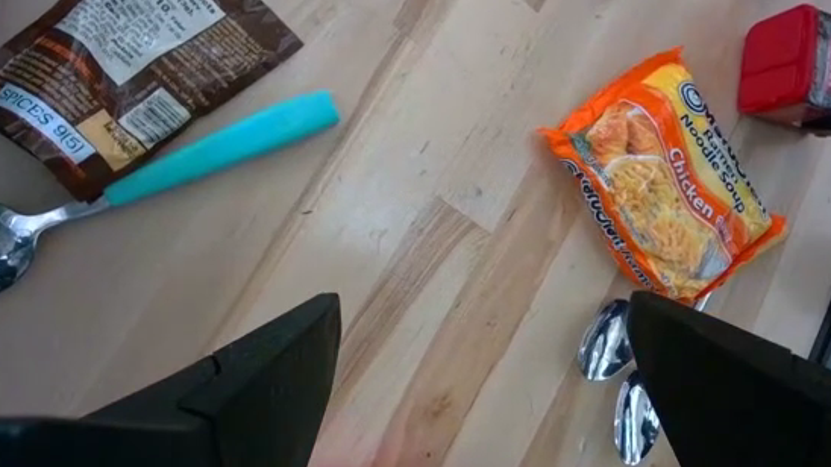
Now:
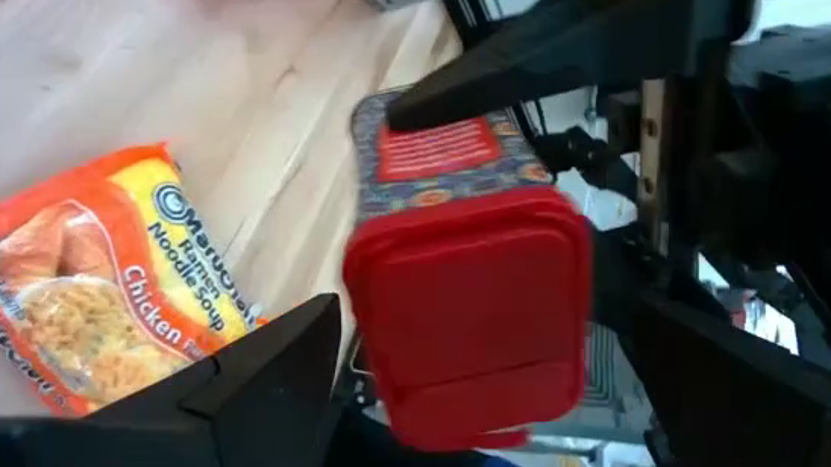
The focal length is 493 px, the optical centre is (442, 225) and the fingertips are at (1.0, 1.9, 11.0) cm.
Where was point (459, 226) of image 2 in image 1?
out of view
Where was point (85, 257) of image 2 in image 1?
[643, 139]
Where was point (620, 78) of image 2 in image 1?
out of view
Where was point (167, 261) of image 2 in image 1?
[697, 146]
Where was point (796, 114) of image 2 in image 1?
out of view
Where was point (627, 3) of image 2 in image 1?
out of view
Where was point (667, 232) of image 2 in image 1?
out of view
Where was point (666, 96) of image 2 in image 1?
out of view
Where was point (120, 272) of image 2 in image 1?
[667, 152]
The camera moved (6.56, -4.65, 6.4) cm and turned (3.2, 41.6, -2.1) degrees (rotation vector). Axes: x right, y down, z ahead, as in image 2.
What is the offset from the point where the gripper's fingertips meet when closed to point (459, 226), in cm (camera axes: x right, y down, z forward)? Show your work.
In image 1: out of view, so can't triangulate
Depth by eye ≈ 9.3 cm
Right of the camera = (x - centre x) × depth / focal length = (459 - 442) × 9.3 / 493 = 0.3 cm
Down from the camera = (y - centre y) × depth / focal length = (226 - 225) × 9.3 / 493 = 0.0 cm
From the fingertips = (right, down, depth) - fingertips = (0.3, 0.0, 9.3) - (1.0, 1.9, 11.0) = (-0.7, -1.9, -1.7) cm
Between the fingers? no
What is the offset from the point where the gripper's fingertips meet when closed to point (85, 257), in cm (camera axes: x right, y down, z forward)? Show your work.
In image 1: (643, 139)
Lens distortion: small
Without the rotation = (643, 139) rotated by (-3.2, -41.6, 2.1) degrees = (271, 170)
Parallax in x = 271 - 85 = 186 px
Pixels from centre = 271 - 442 = -171 px
Depth = (focal length × move right - pixels from centre × move ahead) / parallax = (493 × 6.56 - (-171) × 6.4) / 186 = (3234.08 - (-1094.4)) / 186 = 4328.48 / 186 = 23.3 cm
Right of the camera ≈ -17.1 cm
Down from the camera ≈ 1.5 cm
From the fingertips = (right, down, depth) - fingertips = (-17.1, 1.5, 23.3) - (1.0, 1.9, 11.0) = (-18.1, -0.4, 12.3) cm
Between the fingers? no
